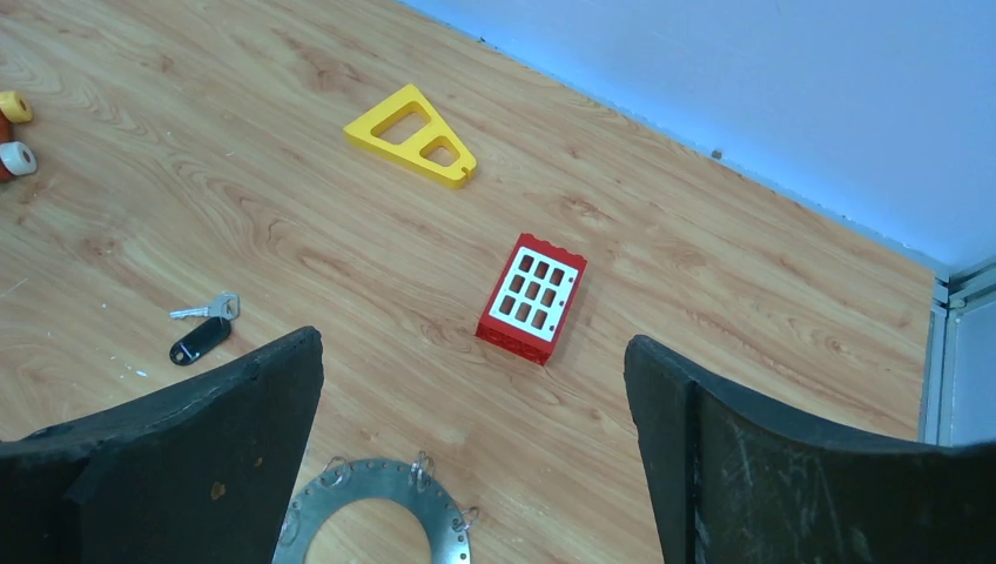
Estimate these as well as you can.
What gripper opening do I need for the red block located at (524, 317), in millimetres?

roughly 62mm

